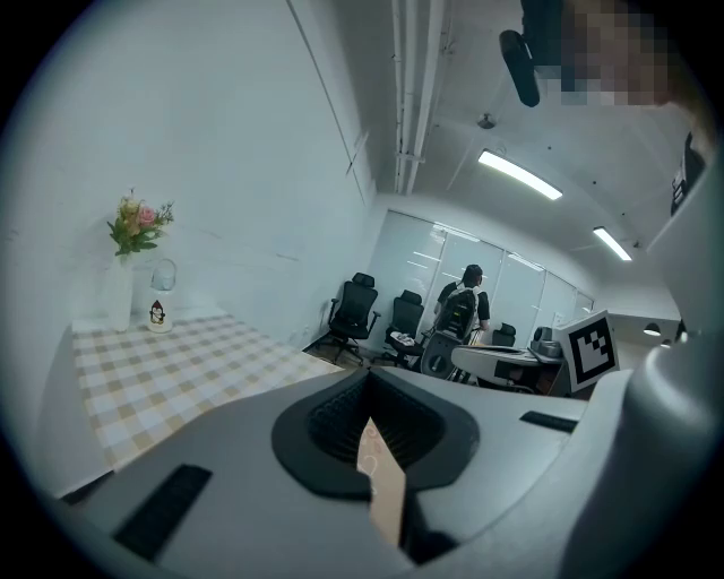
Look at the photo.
The camera is separated from pixel (229, 398) by 0.9 ft.
From pixel (405, 160) to pixel (390, 354) it is 9.0 ft.
From the camera's viewpoint, the farther of pixel (405, 160) and pixel (390, 354) is pixel (390, 354).
Checking pixel (475, 230) against pixel (470, 155), the one with less depth is pixel (470, 155).
Pixel (404, 274) has a depth from the camera of 8.7 ft.
The camera sees pixel (360, 222) at a depth of 7.8 ft.
